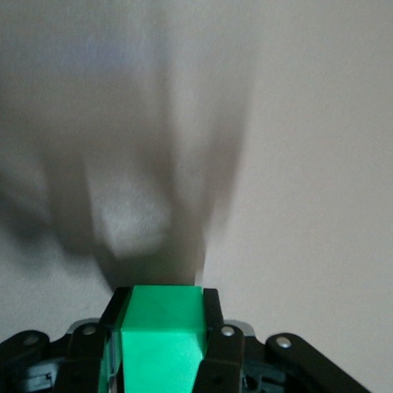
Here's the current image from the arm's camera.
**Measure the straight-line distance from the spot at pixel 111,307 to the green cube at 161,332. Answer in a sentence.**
The spot at pixel 111,307 and the green cube at 161,332 sit about 29 millimetres from each other.

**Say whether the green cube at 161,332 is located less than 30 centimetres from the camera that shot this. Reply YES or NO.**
YES

